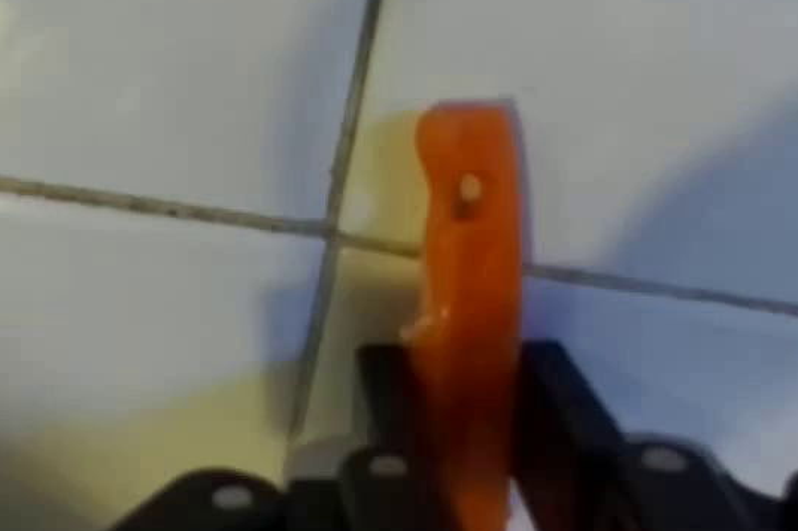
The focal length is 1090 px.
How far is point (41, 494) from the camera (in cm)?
18.6
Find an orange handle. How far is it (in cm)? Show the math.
Position in the image: (461, 339)
Opposite edges: (411, 325), (520, 331)
Size in the image = sqrt((520 - 411)^2 + (331 - 325)^2) = 109 px
Actual size: about 1.5 cm
Depth = focal length * actual size / size in the image = 1090 * 1.5 / 109 = 15.0 cm
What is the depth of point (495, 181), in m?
0.14
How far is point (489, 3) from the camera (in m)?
0.14
